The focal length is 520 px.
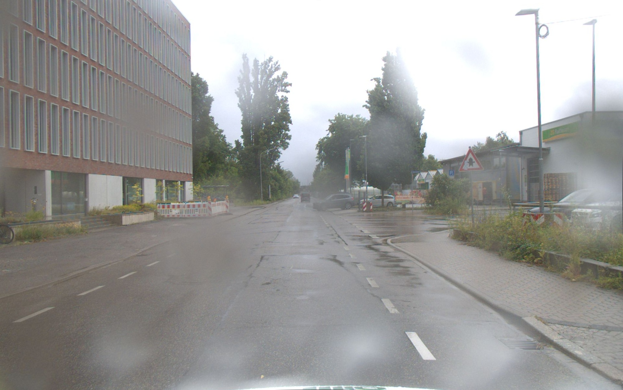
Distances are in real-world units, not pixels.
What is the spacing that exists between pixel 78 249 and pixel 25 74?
14.9 meters

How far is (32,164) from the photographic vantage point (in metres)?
29.4

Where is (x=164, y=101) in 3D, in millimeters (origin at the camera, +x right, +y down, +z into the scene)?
(-15381, -8705, 52984)

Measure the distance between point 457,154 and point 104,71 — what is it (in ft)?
100

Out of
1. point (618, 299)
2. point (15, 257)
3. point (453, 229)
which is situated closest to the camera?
point (618, 299)

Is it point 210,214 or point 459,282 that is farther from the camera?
point 210,214

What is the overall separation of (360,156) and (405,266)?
60.4 m

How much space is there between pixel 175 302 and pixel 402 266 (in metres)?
5.57

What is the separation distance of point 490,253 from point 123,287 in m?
8.70

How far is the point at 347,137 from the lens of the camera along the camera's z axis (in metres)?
71.8

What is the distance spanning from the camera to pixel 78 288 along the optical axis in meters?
10.5

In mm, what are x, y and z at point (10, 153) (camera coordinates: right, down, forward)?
(-15973, -1902, 27300)

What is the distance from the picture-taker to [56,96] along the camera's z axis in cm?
3228

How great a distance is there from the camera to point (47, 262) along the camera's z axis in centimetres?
1462

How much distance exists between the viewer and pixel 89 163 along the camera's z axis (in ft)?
119

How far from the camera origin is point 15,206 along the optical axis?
30.9m

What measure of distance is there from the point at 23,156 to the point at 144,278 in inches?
851

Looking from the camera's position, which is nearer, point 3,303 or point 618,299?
point 618,299

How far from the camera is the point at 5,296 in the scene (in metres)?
9.55

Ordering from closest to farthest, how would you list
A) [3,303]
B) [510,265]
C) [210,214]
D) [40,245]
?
[3,303] < [510,265] < [40,245] < [210,214]

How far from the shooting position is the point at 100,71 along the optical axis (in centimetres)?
3838

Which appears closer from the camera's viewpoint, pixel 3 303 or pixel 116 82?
pixel 3 303

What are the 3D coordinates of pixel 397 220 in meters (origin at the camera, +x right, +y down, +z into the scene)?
(6.10, 2.03, 39.59)
